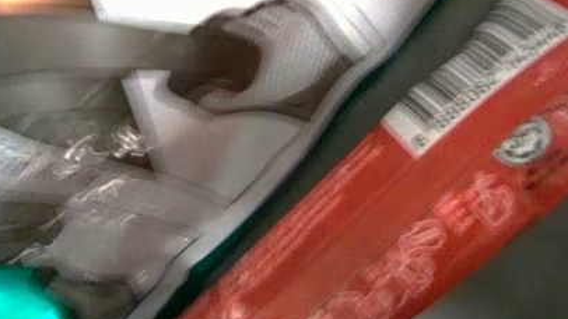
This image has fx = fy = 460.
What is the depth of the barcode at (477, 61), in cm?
7.1
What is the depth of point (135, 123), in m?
0.063
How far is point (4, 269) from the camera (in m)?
0.071
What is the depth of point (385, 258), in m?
0.073
